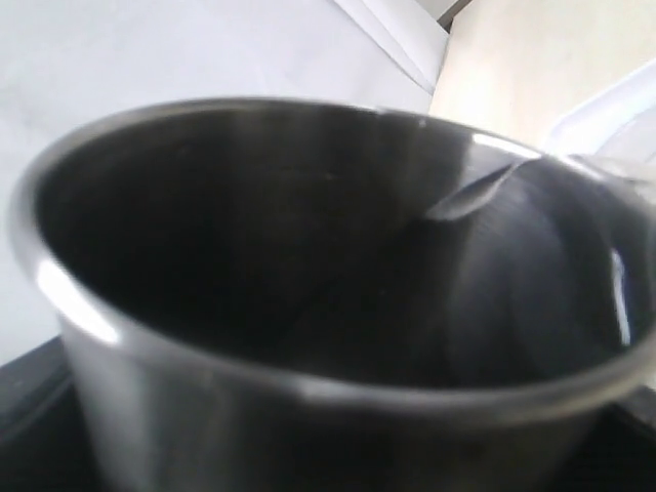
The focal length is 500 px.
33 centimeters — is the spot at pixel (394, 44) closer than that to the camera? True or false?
False

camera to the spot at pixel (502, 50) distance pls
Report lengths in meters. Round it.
About 0.66 meters

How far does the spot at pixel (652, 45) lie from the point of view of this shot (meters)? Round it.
About 0.41 meters

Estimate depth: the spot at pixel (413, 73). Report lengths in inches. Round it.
About 32 inches

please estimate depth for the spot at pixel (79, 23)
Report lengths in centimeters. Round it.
About 51 centimeters

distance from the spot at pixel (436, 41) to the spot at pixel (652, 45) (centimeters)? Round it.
About 50 centimeters

